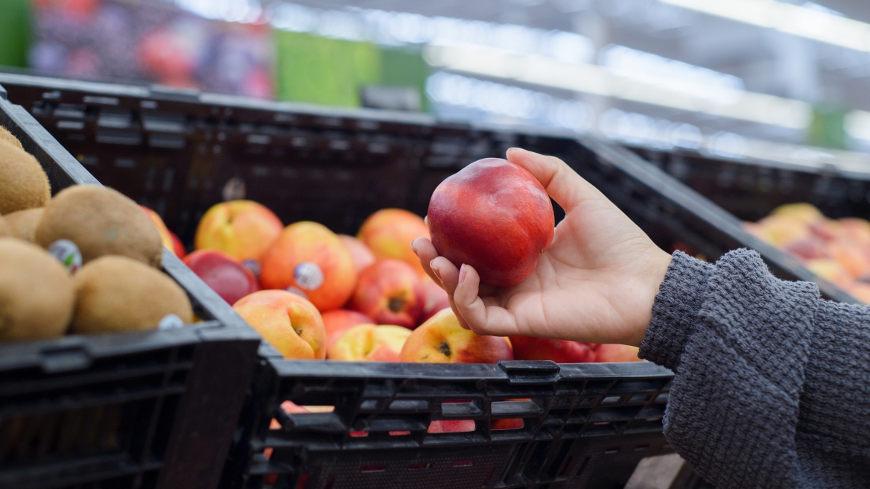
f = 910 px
Nearer to camera: the brown fuzzy kiwi near column 100, row 224, or point column 62, row 352?
=> Point column 62, row 352.
Depth to point column 146, row 381, please. I need it in centimeters.
=> ~43.1cm.
Distance of the brown fuzzy kiwi near column 100, row 224 relative to point column 83, row 316? I need it in centimeters.
=> ~5.8cm.
Is the gap between the camera and point column 83, row 316 smaller than 20cm? True or false?
=> False.
